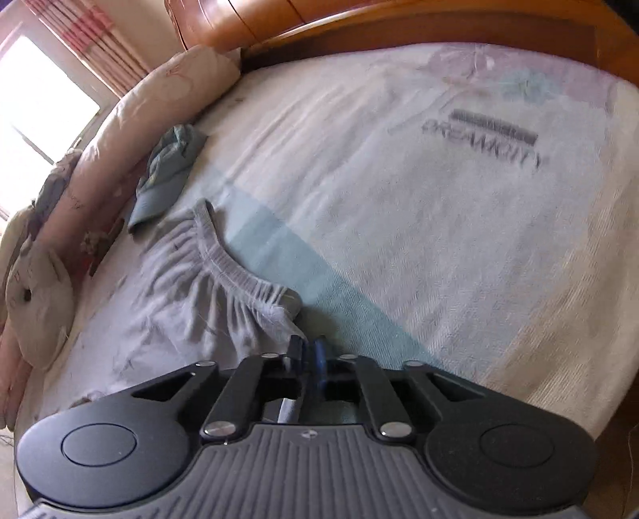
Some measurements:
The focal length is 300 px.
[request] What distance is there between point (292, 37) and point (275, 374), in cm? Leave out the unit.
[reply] 68.2
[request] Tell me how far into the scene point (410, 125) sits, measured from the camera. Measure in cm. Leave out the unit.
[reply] 21.5
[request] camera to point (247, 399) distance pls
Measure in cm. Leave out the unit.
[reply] 6.8
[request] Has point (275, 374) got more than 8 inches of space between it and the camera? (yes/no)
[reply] No.
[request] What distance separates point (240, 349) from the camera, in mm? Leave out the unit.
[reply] 175
